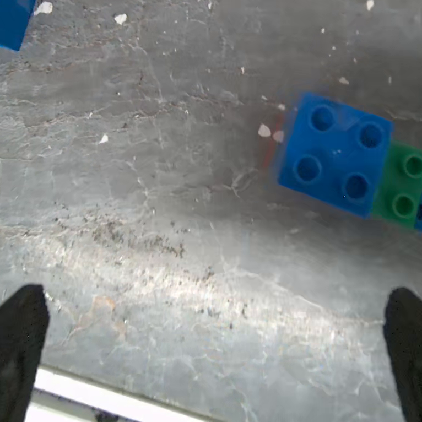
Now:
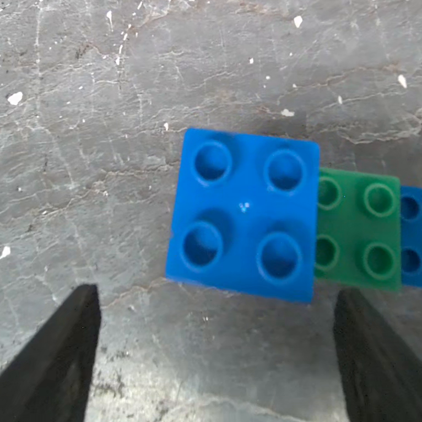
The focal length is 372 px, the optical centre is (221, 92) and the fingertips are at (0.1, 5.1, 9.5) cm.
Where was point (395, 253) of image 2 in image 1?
[415, 204]
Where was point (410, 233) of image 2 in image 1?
out of view
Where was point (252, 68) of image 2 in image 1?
[322, 36]
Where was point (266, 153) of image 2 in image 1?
[359, 121]
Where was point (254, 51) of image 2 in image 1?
[326, 23]
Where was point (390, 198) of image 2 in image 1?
out of view
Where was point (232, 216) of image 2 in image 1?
[328, 155]
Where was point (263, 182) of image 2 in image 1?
[354, 139]
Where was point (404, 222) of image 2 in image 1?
out of view
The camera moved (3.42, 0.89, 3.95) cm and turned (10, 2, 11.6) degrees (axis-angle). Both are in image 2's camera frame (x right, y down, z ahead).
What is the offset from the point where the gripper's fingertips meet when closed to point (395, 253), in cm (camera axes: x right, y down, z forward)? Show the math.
Match in image 1: (415, 204)
Lens distortion: small
Without the rotation = (415, 204) rotated by (-10, -2, -11.6) degrees = (436, 233)
Disparity in x = 436 − 395 = 41 px
Pixels from centre = 436 − 221 = 215 px
Depth = (focal length × move right − pixels from centre × move ahead) ÷ disparity = (372 × 3.42 − 215 × 3.95) ÷ 41 = (1272.24 − 849.25) ÷ 41 = 422.99 ÷ 41 = 10.3 cm
Right of the camera ≈ 4.8 cm
Down from the camera ≈ 4.2 cm
From the fingertips = (right, down, depth) − fingertips = (4.8, 4.2, 10.3) − (0.1, 5.1, 9.5) = (4.7, -0.9, 0.8) cm
Between the fingers? maybe
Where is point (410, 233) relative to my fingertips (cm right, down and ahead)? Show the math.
Match in image 1: out of view, so can't triangulate
Depth ≈ 12.9 cm
Right of the camera ≈ 6.6 cm
Down from the camera ≈ 4.6 cm
From the fingertips = (right, down, depth) − fingertips = (6.6, 4.6, 12.9) − (0.1, 5.1, 9.5) = (6.5, -0.5, 3.4) cm
Between the fingers? no
